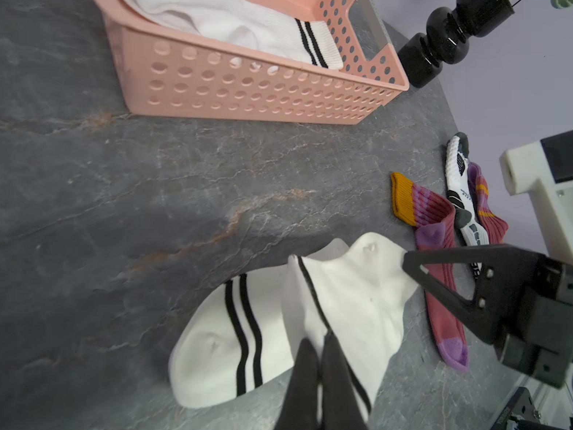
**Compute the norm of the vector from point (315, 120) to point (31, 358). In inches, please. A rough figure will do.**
Roughly 11 in

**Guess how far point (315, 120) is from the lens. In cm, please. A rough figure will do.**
Roughly 29 cm

